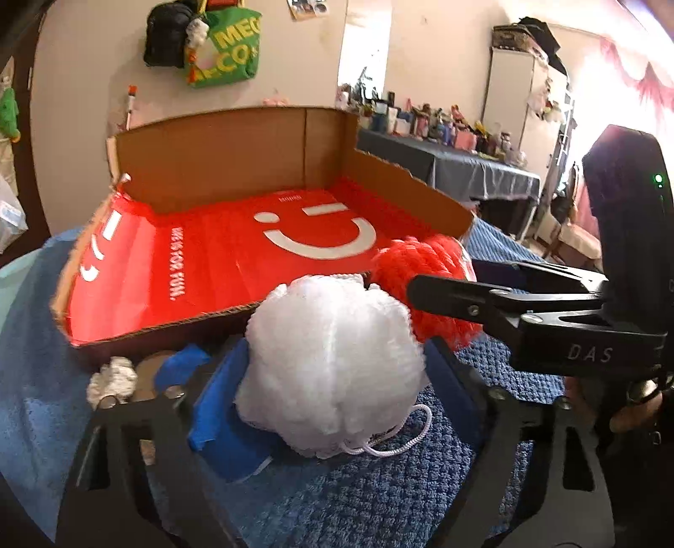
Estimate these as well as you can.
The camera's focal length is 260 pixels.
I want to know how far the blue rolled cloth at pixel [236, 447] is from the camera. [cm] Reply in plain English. The camera sees the blue rolled cloth at pixel [236, 447] at a depth of 10.2 centimetres.
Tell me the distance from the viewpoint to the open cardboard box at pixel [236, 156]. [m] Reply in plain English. Looking through the camera, the open cardboard box at pixel [236, 156] is about 0.327 metres away.
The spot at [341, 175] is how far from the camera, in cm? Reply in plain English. Seen from the camera, the spot at [341, 175] lies at a depth of 42.2 centimetres.
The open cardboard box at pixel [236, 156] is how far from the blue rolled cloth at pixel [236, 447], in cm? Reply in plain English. A straight line from the blue rolled cloth at pixel [236, 447] to the open cardboard box at pixel [236, 156] would be 34.7 centimetres long.
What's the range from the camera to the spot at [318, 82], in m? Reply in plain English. In camera coordinates, the spot at [318, 82] has a depth of 1.097 metres.
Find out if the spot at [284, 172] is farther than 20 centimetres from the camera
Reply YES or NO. YES
